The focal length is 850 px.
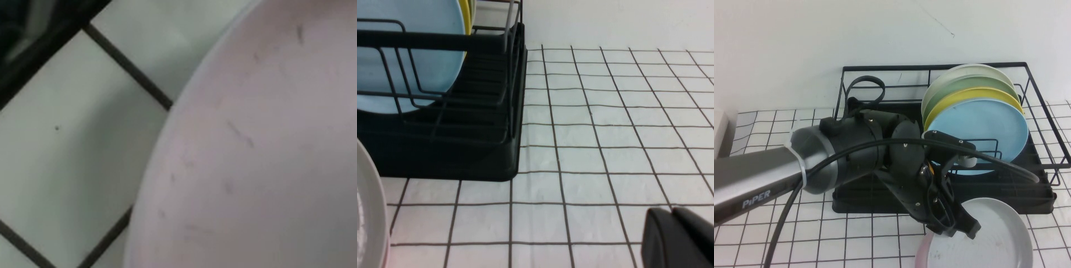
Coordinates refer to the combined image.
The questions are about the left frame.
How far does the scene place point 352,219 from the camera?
0.759ft

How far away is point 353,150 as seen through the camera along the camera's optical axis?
233mm

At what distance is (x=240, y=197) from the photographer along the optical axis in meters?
0.224

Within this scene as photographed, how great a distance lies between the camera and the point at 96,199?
8.91 inches

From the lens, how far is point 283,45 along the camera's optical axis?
222mm

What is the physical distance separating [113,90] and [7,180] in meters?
0.037

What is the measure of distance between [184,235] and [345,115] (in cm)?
5.6

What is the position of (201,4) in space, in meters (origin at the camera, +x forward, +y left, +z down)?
(0.238, -0.006, -0.035)

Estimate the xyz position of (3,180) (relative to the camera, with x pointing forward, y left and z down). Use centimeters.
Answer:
(22.0, 4.5, 1.2)

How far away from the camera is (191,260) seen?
21.9 centimetres

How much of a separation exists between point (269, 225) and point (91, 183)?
0.049 meters

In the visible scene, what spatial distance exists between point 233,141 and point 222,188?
1.3 centimetres

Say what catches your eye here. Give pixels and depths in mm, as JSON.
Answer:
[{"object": "pink plate", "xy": [348, 224], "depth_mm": 231}]

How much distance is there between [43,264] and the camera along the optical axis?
0.731 feet

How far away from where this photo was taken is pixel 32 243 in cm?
22.2
